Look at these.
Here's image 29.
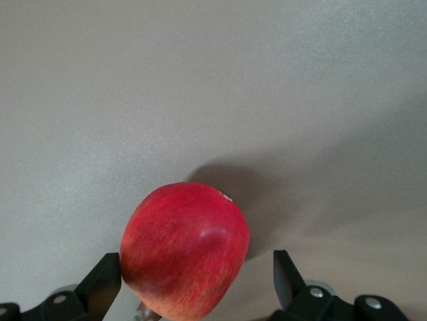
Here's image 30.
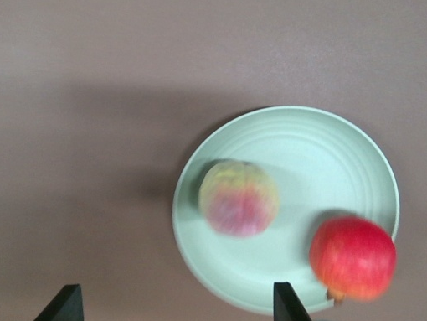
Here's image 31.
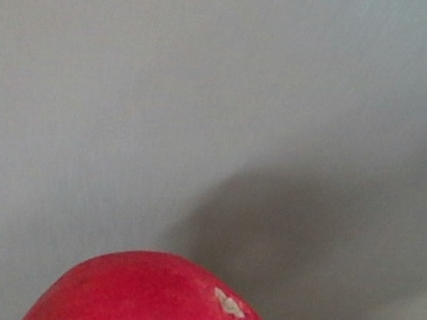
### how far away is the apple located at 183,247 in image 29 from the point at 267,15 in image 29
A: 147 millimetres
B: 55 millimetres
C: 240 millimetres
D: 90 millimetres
A: 147 millimetres

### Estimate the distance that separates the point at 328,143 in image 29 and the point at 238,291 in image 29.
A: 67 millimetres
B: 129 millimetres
B: 129 millimetres

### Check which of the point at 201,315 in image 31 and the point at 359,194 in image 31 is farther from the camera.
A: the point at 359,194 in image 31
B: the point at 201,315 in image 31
A: the point at 359,194 in image 31

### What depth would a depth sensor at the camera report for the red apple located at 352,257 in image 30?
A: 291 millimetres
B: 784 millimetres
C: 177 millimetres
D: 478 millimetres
A: 291 millimetres

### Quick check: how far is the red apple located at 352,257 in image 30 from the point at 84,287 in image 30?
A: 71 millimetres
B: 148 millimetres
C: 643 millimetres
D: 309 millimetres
D: 309 millimetres

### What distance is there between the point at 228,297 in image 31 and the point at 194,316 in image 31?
17 millimetres

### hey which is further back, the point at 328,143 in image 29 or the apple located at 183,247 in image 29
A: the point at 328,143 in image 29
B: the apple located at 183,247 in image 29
A: the point at 328,143 in image 29

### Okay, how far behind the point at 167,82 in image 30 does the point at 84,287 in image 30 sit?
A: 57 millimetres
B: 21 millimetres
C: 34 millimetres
A: 57 millimetres

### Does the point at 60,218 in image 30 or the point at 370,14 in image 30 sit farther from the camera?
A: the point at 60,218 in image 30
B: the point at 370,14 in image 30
A: the point at 60,218 in image 30

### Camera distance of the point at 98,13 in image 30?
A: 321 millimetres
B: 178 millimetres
A: 321 millimetres

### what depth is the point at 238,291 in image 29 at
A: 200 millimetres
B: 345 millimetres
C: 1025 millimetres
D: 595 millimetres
A: 200 millimetres

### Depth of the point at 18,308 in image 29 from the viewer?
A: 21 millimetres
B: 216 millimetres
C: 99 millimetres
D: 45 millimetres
C: 99 millimetres

